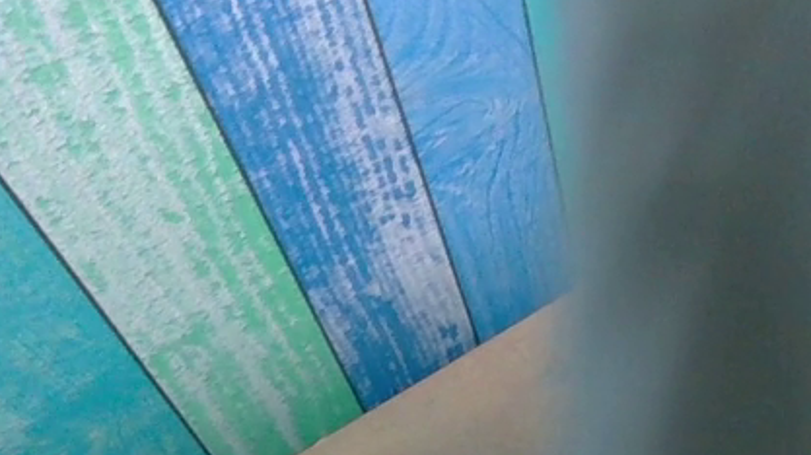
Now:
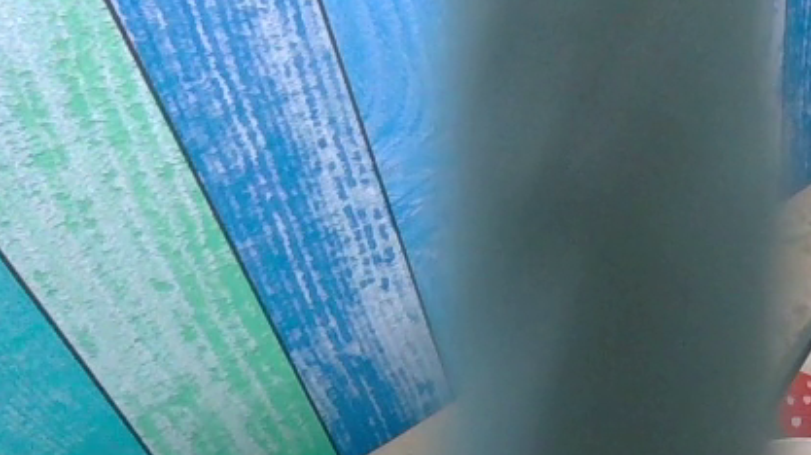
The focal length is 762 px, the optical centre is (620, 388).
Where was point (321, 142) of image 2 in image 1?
[338, 65]
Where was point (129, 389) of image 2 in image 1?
[140, 327]
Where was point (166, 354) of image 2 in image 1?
[178, 290]
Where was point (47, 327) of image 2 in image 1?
[53, 258]
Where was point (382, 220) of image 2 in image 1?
[402, 152]
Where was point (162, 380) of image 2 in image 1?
[174, 317]
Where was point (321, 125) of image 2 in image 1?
[338, 45]
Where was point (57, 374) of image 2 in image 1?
[65, 308]
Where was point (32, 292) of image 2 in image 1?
[35, 220]
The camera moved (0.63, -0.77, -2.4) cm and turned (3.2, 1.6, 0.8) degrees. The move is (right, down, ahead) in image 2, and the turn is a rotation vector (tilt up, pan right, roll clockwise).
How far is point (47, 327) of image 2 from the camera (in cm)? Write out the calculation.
Same point in image 1: (53, 258)
Lens distortion: too large to triangulate
Depth by eye ≈ 38.2 cm
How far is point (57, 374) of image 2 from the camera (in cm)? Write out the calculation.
Same point in image 1: (65, 308)
Lens distortion: too large to triangulate
Depth by eye ≈ 39.5 cm
